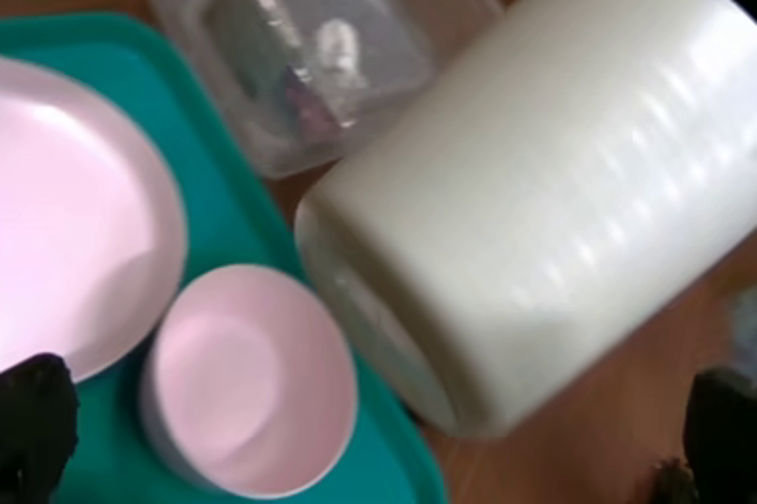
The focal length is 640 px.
1. what's the forward distance to the wrapper near (265, 52) from the fingertips along the tool axis
Options: 9.4 centimetres | 69.7 centimetres | 35.7 centimetres | 18.3 centimetres
35.7 centimetres
2. what sideways move puts the gripper in line with the wrapper near (265, 52)?
Options: right 8.1 centimetres | left 8.1 centimetres
left 8.1 centimetres
